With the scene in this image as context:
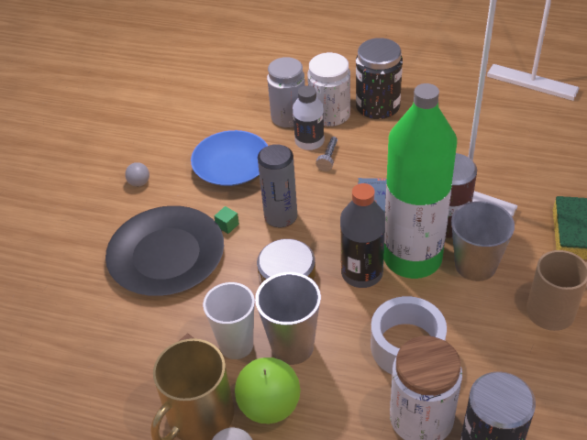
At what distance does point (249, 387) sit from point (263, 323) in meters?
0.087

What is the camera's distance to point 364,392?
1.074 meters

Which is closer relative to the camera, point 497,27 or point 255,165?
point 255,165

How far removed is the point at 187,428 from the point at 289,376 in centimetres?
14.0

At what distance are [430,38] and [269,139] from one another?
1.369 feet

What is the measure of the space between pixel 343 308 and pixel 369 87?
0.419 meters

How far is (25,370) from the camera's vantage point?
1125 mm

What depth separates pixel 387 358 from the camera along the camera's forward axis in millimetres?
1071

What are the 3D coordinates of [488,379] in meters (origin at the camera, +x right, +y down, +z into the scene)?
(0.227, 0.185, 0.953)

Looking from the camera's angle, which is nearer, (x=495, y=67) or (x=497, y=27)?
(x=495, y=67)

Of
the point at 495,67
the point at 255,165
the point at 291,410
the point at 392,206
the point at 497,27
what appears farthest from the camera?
the point at 497,27

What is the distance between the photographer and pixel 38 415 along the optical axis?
3.531 feet

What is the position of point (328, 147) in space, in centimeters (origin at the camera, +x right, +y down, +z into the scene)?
(5.9, -12.2, 137.2)

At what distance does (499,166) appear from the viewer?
1.347 metres

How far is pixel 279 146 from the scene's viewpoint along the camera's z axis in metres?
1.210

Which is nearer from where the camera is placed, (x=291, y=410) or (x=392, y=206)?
(x=291, y=410)

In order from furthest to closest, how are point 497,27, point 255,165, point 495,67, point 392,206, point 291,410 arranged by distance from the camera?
point 497,27, point 495,67, point 255,165, point 392,206, point 291,410

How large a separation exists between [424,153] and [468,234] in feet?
0.748

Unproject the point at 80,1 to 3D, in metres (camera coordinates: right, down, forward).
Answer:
(-0.457, -0.469, 1.756)

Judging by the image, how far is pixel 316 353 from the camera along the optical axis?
3.673 ft

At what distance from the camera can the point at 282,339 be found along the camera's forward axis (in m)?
1.054

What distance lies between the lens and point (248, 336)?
1.088 meters

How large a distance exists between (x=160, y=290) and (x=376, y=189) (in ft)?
1.214
